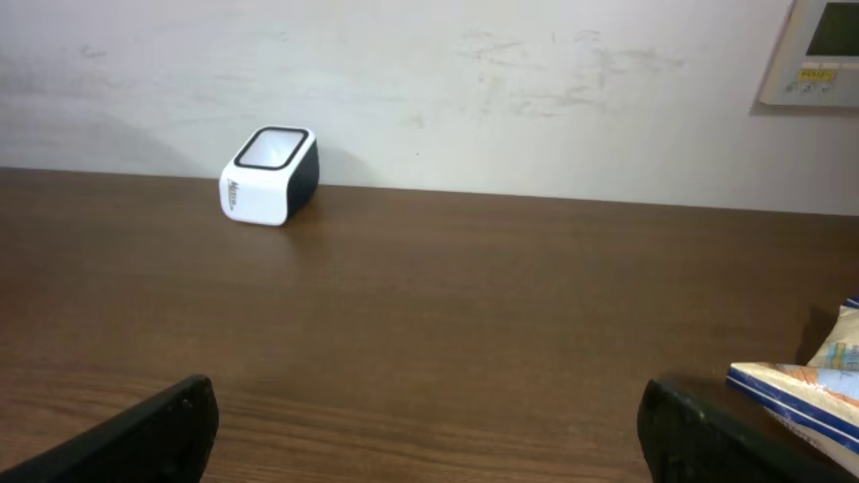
Question: Compared to 200 mm, is the scanner wider? (Y/N)
Answer: N

Question: What's farther from the viewpoint: the packet or the scanner?
Answer: The scanner

